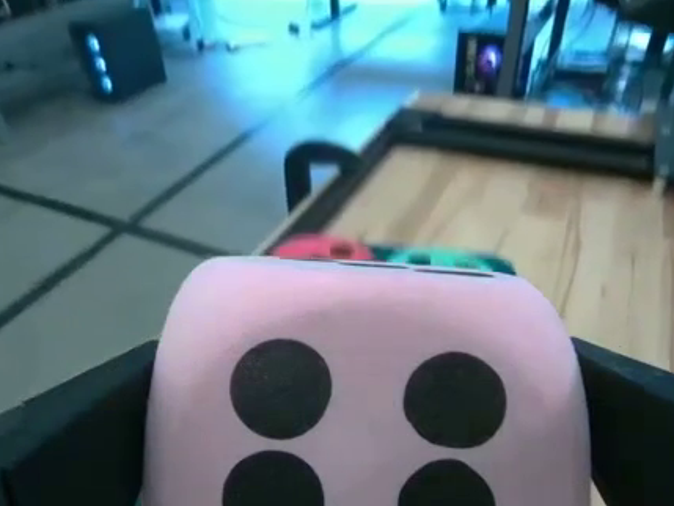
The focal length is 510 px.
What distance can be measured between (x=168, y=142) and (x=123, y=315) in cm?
140.1

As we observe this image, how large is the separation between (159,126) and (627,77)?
252.0cm

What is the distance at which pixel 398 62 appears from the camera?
140.98 inches

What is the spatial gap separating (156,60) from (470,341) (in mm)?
3900

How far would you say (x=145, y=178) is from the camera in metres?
2.505

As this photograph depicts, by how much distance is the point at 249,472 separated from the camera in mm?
81

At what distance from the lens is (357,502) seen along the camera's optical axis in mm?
81

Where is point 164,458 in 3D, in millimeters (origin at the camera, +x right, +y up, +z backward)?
(-29, -34, -82)

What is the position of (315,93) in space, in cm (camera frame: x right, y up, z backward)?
(-14.2, 100.1, -323.2)

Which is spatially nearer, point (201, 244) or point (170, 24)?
point (201, 244)

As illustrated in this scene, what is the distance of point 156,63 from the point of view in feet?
11.560

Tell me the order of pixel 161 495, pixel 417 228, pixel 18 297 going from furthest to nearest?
pixel 18 297
pixel 417 228
pixel 161 495

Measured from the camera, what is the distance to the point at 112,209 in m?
2.287

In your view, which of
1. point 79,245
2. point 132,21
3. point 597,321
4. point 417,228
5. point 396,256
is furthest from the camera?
point 132,21

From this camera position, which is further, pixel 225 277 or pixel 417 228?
pixel 417 228

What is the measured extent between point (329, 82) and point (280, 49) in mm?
914

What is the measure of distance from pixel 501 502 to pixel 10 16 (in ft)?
12.475

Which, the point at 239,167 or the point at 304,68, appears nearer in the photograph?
the point at 239,167

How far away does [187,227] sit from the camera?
6.980 ft

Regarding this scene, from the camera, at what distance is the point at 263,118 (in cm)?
299.7

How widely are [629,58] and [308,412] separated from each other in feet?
10.337

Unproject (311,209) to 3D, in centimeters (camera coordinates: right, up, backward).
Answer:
(-2.8, 4.6, -55.5)

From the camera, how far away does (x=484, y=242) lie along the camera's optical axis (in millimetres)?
510
